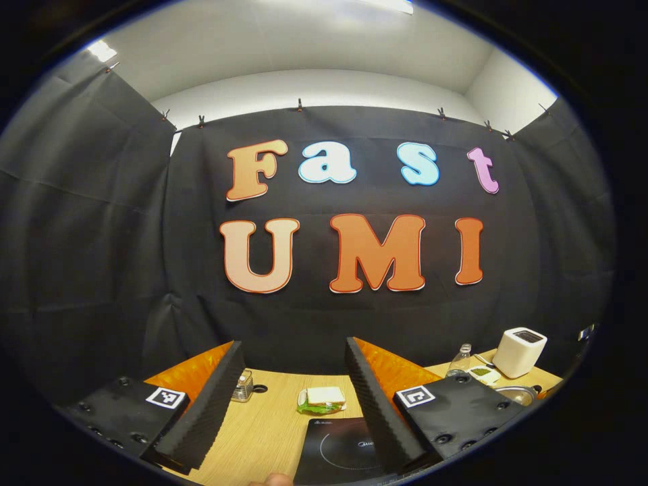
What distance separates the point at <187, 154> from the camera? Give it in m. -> The depth is 0.861 m.
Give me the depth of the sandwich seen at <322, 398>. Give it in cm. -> Roughly 46.3 cm from the viewpoint.
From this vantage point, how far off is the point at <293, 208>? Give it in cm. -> It's about 79.4 cm away.
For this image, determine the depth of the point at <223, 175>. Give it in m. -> The depth is 0.844 m.
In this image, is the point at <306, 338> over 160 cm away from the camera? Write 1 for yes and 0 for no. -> 0
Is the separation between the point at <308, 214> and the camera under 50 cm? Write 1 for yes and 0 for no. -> 0
